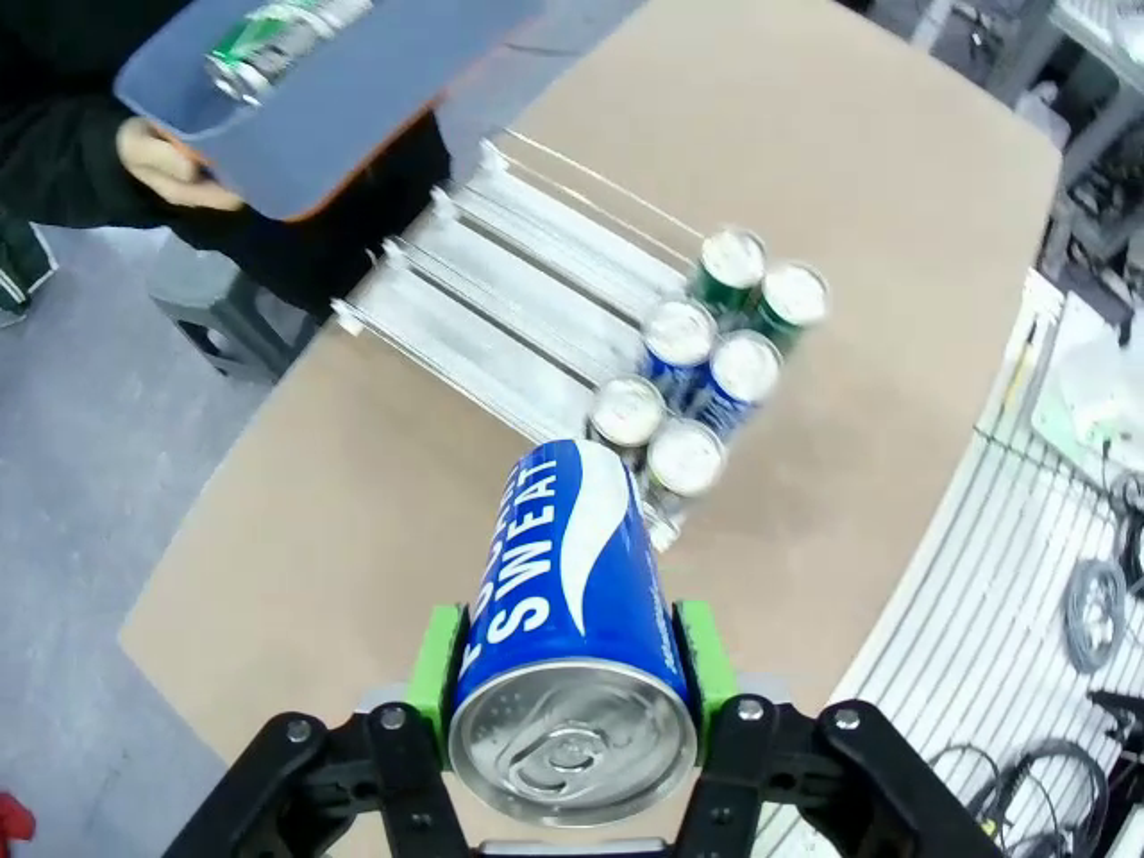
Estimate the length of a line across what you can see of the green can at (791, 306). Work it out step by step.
Real size ≈ 4.7 cm
Opposite edges: (765, 281), (811, 326)
Apparent size = √((811 - 765)² + (326 - 281)²) = 64 px
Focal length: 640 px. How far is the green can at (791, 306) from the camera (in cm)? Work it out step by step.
Distance from the camera = focal length × real size / apparent size = 640 × 4.7 / 64 = 47.0 cm
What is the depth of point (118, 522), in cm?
145.6
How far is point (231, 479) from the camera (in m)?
0.572
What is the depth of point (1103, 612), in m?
0.626
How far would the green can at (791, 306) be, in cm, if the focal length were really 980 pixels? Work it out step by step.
Distance from the camera = focal length × real size / apparent size = 980 × 4.7 / 64 = 72.0 cm
